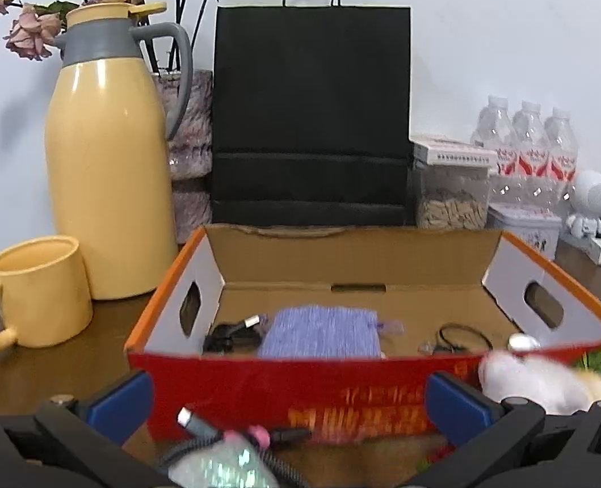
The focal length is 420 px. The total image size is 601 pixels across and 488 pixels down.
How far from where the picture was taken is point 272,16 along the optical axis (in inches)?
19.03

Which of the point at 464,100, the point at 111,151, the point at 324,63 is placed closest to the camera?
the point at 111,151

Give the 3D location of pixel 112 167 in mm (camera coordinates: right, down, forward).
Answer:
(-182, -77, 378)

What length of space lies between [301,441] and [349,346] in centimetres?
9.3

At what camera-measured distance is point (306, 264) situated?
43.4 cm

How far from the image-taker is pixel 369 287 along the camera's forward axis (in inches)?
17.40

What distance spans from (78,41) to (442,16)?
51.0cm

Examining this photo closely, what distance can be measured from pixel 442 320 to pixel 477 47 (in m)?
0.452

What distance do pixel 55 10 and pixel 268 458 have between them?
0.575 metres

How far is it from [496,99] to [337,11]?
10.91 inches

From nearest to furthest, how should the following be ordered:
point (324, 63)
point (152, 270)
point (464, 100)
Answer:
1. point (152, 270)
2. point (324, 63)
3. point (464, 100)

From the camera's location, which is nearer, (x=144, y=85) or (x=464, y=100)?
(x=144, y=85)

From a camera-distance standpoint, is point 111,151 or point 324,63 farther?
point 324,63

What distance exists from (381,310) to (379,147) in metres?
0.223

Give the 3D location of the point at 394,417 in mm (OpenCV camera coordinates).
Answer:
(55, 100, 227)

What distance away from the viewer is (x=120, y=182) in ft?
1.266

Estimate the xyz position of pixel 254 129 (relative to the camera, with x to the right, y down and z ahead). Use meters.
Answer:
(-0.058, -0.147, 0.526)

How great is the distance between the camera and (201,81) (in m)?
0.517

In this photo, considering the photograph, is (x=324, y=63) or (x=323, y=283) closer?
(x=323, y=283)

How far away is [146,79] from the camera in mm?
399

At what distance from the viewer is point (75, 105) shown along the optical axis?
35.4cm

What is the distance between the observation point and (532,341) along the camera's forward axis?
0.322 metres

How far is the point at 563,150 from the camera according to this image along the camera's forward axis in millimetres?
577
